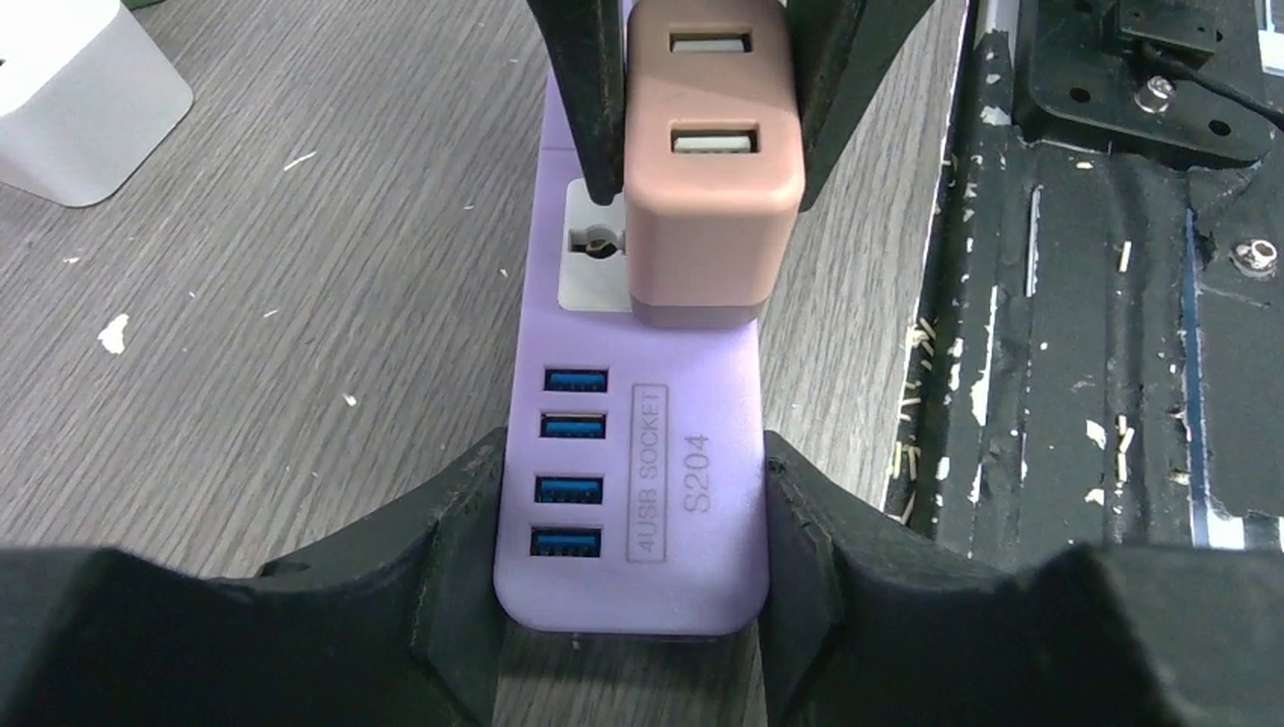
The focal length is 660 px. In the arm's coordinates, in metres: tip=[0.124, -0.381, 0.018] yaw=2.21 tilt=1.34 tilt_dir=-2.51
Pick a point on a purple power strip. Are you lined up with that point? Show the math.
Purple power strip: pixel (648, 568)
Spot straight below the gripper: (630, 446)
Gap right in the image ≈ 0.003 m
Gap up in the image ≈ -0.032 m
Image right, in the arm's axes = (cos(yaw), sin(yaw)) = (cos(2.21), sin(2.21)) = (-0.597, 0.803)
Image up, in the arm's axes = (-sin(yaw), cos(yaw)) = (-0.803, -0.597)
Move = gap right × image right + gap up × image up = 0.003 × (-0.597, 0.803) + (-0.032) × (-0.803, -0.597) = (0.024, 0.022) m
Goal = tip + move = (0.124, -0.381) + (0.024, 0.022) = (0.148, -0.359) m
Length of the move = √(0.024² + 0.022²) = 0.033 m
Lined up (within 0.02 m)? 0.033 ≥ 0.02, so no
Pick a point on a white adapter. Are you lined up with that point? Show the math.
White adapter: pixel (96, 94)
Spot straight below the gripper: (630, 446)
Gap right in the image ≈ -0.136 m
Gap up in the image ≈ 0.084 m
Image right, in the arm's axes = (cos(yaw), sin(yaw)) = (cos(2.21), sin(2.21)) = (-0.597, 0.803)
Image up, in the arm's axes = (-sin(yaw), cos(yaw)) = (-0.803, -0.597)
Move = gap right × image right + gap up × image up = -0.136 × (-0.597, 0.803) + 0.084 × (-0.803, -0.597) = (0.014, -0.159) m
Goal = tip + move = (0.124, -0.381) + (0.014, -0.159) = (0.138, -0.540) m
Length of the move = √(0.014² + (-0.159)²) = 0.160 m
Lined up (within 0.02 m)? 0.160 ≥ 0.02, so no
